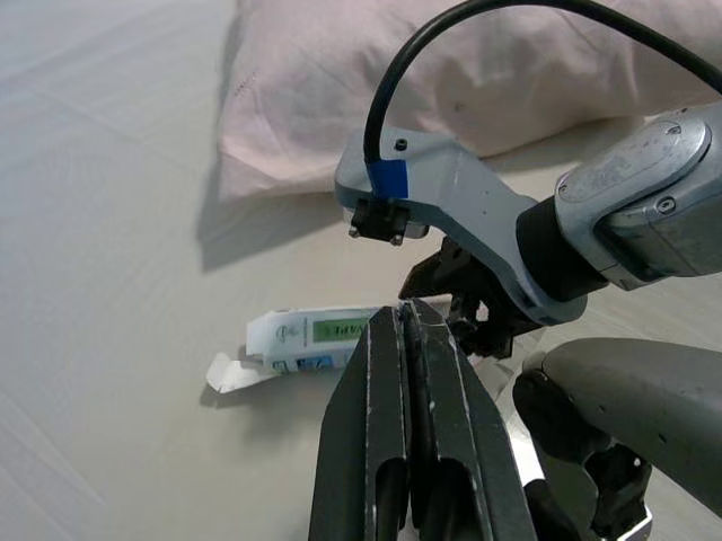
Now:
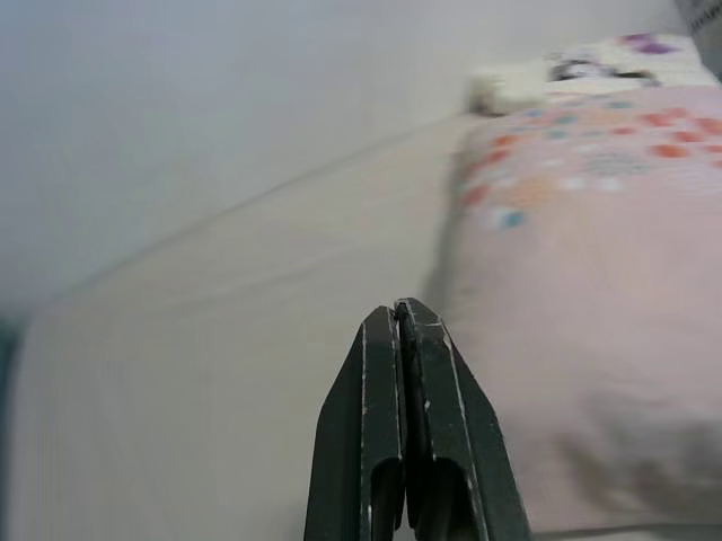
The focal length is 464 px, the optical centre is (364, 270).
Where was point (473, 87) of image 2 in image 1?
out of view
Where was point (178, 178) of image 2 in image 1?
out of view
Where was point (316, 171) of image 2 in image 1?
out of view
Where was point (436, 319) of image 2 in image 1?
on the gripper
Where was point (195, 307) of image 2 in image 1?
out of view
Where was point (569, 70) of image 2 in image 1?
out of view
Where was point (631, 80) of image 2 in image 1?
out of view
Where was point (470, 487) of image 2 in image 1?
on the gripper
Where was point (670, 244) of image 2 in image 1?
out of view
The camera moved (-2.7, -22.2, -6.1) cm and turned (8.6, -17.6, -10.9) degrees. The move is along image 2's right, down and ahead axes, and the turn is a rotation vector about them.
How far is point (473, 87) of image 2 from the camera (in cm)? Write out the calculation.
In image 1: out of view, so can't triangulate
Depth ≈ 105.1 cm
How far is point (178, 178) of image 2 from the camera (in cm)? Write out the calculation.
In image 1: out of view, so can't triangulate
Depth ≈ 83.4 cm
